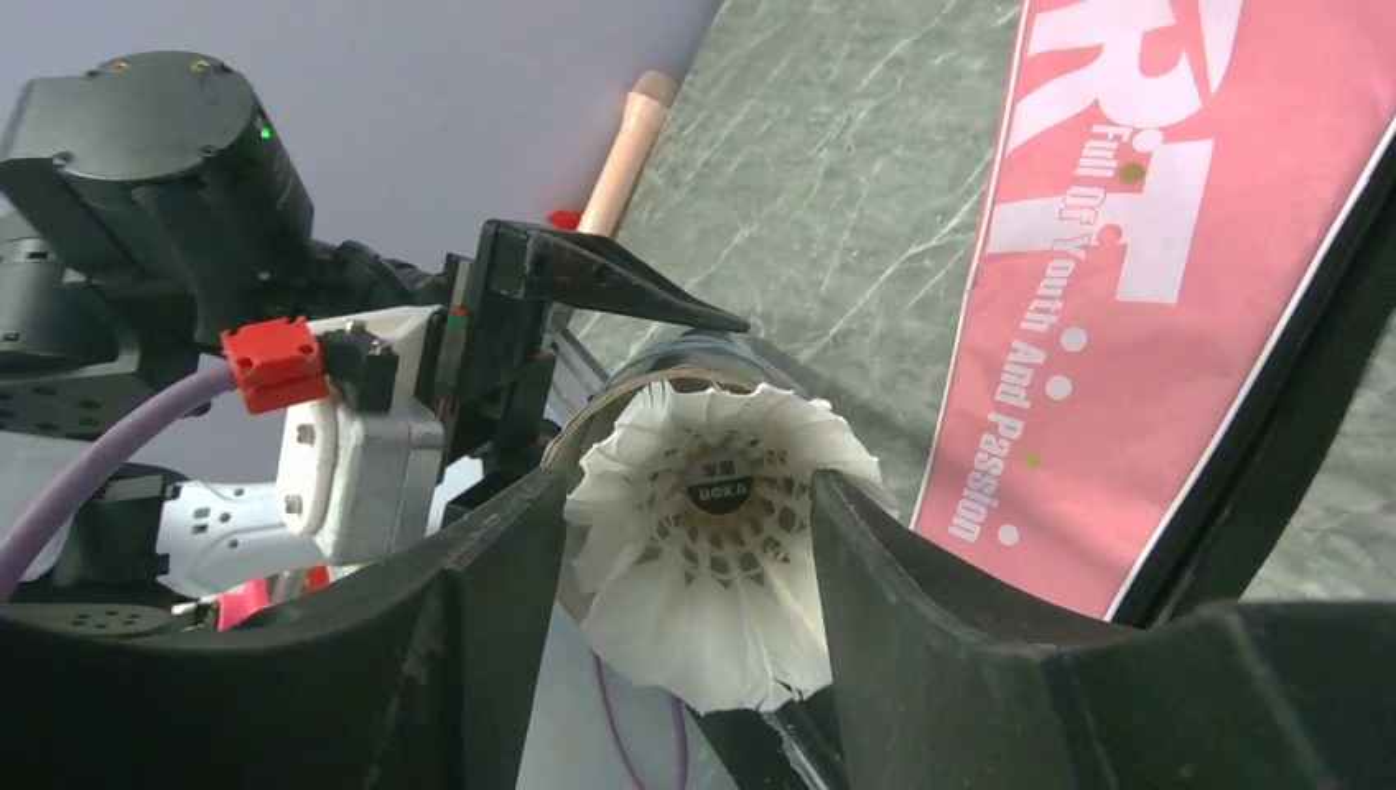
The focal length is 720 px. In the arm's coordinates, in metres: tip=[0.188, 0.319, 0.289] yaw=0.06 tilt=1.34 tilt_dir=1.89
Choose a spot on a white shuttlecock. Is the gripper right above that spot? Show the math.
White shuttlecock: at (690, 497)
Where the gripper would land: (754, 496)
Offset right in the image ≈ -0.008 m
Offset up in the image ≈ -0.001 m
Image right, in the arm's axes = (cos(yaw), sin(yaw)) = (cos(0.06), sin(0.06)) = (0.998, 0.060)
Image up, in the arm's axes = (-sin(yaw), cos(yaw)) = (-0.060, 0.998)
Move = offset right · image right + offset up · image up = -0.008 · (0.998, 0.060) + (-0.001) · (-0.060, 0.998) = (-0.008, -0.001) m
Target = tip + move = (0.188, 0.319) + (-0.008, -0.001) = (0.180, 0.318) m
Distance to move = √((-0.008)² + (-0.001)²) = 0.008 m
Lined up (within 0.02 m)? 0.008 < 0.02, so yes
